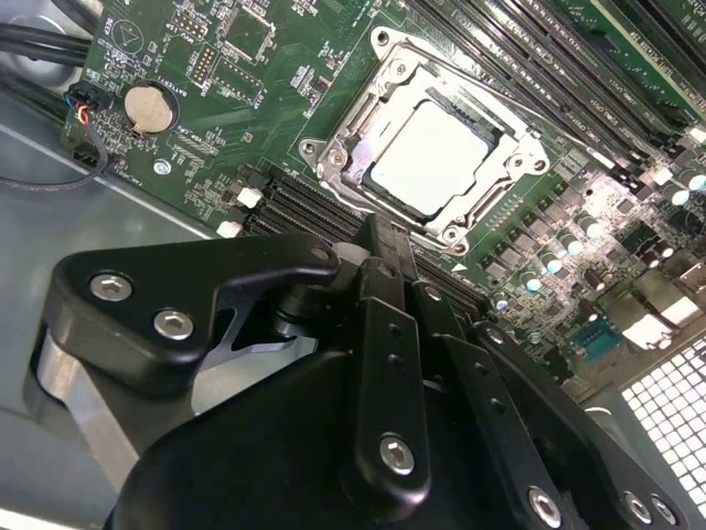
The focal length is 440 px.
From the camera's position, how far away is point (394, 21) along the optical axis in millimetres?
174

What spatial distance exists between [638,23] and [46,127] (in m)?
0.26

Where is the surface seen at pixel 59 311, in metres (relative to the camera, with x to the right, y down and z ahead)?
(-0.045, 0.008, 0.067)

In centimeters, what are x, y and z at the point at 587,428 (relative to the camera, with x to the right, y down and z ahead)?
(5.1, 3.6, 9.3)

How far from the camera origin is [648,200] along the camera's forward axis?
218 millimetres

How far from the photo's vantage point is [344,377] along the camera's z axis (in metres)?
0.08

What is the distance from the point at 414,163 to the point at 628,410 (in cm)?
17.7

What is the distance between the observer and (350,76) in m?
0.18

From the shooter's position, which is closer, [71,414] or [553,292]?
[71,414]

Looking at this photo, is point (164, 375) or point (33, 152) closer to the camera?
point (164, 375)

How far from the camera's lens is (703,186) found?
213 mm

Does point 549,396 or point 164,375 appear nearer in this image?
point 164,375

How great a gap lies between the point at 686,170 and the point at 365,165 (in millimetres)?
156

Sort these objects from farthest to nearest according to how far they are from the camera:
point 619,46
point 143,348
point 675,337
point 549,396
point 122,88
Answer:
1. point 675,337
2. point 122,88
3. point 619,46
4. point 549,396
5. point 143,348

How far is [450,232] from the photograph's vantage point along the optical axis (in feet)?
0.73

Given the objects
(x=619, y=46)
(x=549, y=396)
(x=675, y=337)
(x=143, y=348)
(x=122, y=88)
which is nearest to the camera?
(x=143, y=348)

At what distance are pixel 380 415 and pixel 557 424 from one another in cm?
5.0

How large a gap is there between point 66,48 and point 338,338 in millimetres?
183

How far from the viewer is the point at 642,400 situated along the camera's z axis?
22.9cm

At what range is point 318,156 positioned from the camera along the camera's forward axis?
20.3cm

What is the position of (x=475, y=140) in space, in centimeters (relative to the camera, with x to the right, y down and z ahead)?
(5.5, -5.4, 19.3)

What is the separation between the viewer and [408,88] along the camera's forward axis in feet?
0.60

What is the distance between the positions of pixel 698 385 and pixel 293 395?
0.751 feet
